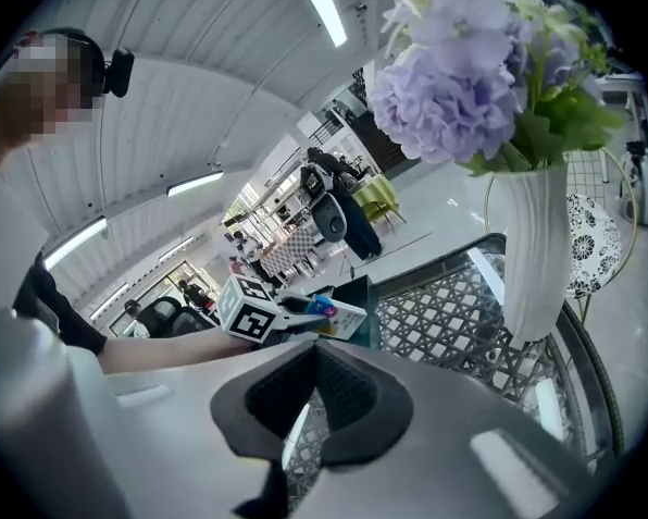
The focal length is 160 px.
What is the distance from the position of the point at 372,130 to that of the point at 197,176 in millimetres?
5299

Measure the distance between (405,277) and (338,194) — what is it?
1.299 meters

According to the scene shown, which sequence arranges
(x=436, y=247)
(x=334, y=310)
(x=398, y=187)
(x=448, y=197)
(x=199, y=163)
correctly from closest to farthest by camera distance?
(x=334, y=310) < (x=436, y=247) < (x=448, y=197) < (x=199, y=163) < (x=398, y=187)

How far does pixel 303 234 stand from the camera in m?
2.769

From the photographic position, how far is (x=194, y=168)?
2.051 m

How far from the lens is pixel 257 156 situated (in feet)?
10.588

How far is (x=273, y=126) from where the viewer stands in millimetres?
2678

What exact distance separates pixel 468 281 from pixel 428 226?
167.0cm

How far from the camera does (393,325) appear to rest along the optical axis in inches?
13.50

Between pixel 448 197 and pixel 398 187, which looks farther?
pixel 398 187

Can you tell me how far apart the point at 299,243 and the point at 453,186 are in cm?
248.3

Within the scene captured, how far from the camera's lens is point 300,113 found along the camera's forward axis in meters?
2.723

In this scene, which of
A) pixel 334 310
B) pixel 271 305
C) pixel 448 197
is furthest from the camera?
pixel 448 197

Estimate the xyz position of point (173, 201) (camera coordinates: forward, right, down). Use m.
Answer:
(2.244, -2.740, -1.059)

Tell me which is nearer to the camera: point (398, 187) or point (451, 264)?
point (451, 264)

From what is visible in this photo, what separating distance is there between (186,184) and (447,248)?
128.80 inches

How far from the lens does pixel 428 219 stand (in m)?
1.759

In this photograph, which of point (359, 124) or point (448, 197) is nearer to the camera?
point (448, 197)

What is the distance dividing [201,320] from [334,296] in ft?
3.056

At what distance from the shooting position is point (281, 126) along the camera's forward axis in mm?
2810

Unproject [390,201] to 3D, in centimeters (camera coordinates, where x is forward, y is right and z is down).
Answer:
(182.7, 79.8, -68.2)

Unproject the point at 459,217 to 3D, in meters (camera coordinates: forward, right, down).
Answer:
(1.395, 1.385, -0.428)

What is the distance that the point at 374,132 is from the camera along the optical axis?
14.746ft
